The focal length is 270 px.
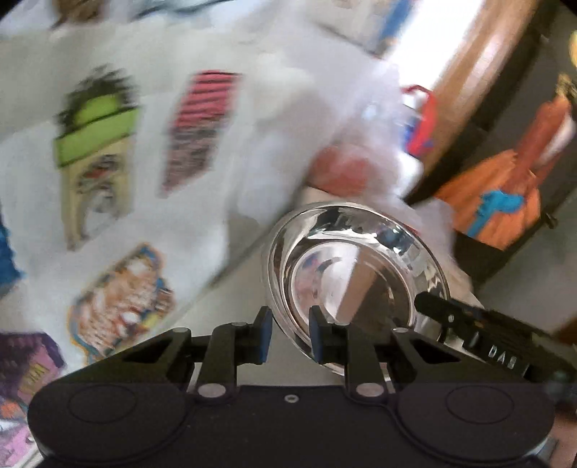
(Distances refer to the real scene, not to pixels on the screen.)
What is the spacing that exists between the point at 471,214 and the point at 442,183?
21.2 centimetres

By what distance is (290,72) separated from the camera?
0.374 ft

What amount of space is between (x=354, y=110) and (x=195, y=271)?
260mm

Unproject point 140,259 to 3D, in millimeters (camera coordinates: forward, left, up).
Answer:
(131, 82, -6)

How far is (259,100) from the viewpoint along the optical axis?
12.6cm

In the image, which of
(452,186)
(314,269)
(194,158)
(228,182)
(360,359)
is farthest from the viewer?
(452,186)

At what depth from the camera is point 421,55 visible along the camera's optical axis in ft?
1.000

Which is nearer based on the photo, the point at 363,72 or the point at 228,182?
the point at 228,182

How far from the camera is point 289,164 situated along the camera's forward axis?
251mm

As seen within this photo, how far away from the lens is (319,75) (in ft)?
0.558

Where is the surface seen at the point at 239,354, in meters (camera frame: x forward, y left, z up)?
(0.093, 0.019, -0.040)

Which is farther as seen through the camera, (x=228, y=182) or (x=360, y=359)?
(x=228, y=182)

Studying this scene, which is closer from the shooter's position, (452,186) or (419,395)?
(419,395)

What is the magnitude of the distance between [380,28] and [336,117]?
114 mm

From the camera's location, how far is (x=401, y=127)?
30.1cm

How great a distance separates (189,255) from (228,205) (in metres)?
0.047

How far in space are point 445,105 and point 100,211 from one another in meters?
0.451

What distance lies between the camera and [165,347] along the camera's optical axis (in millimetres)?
81

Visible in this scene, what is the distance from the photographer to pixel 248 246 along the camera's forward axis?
0.294 m

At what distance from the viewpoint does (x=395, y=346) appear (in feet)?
0.275

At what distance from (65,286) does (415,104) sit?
41.3 centimetres

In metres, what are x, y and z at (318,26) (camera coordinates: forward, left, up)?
(0.119, -0.016, 0.131)

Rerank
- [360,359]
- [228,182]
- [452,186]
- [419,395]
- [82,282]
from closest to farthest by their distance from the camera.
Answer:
[419,395] < [360,359] < [82,282] < [228,182] < [452,186]
